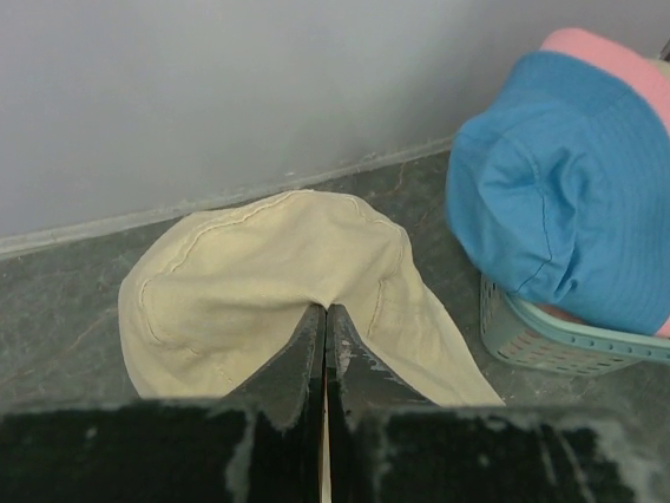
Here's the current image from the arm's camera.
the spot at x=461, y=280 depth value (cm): 59.1
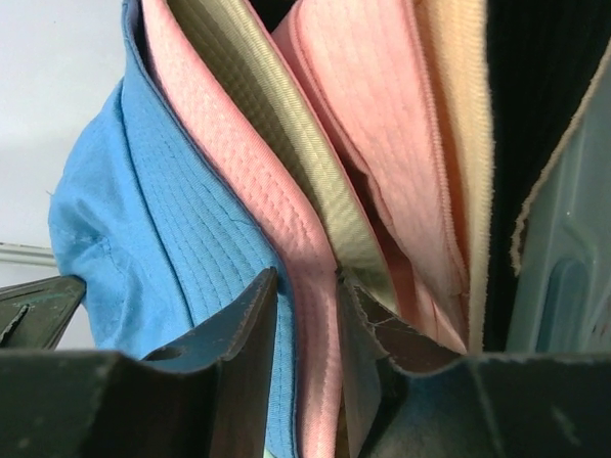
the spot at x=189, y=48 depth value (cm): 13.0
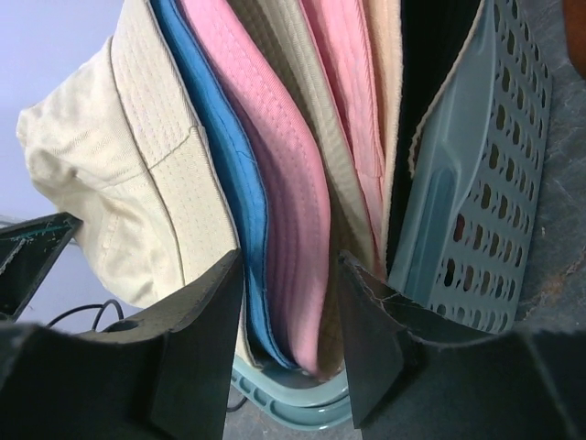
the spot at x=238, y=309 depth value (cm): 13.6
